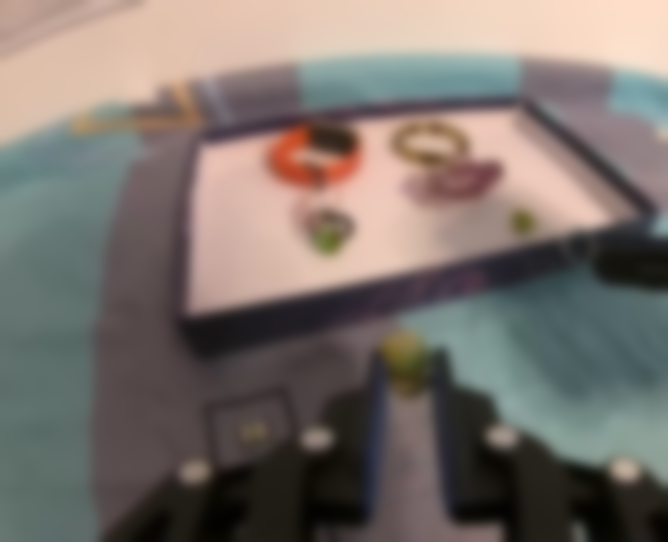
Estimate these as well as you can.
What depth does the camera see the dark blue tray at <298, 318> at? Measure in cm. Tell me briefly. Maybe 18.1 cm.
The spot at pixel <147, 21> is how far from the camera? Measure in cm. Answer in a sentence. The spot at pixel <147, 21> sits about 29.2 cm away.
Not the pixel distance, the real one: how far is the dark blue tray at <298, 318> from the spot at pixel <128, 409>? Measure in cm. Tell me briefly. Roughly 9.7 cm in a straight line.
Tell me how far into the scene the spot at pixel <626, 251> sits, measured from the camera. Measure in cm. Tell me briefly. Roughly 13.4 cm from the viewpoint.
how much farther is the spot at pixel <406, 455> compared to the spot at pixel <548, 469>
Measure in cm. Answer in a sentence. I'd say 8.8 cm.
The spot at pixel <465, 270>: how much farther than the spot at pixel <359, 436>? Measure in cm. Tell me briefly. 10.1 cm behind.
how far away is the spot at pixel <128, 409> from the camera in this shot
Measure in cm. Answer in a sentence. It's roughly 16.8 cm from the lens.
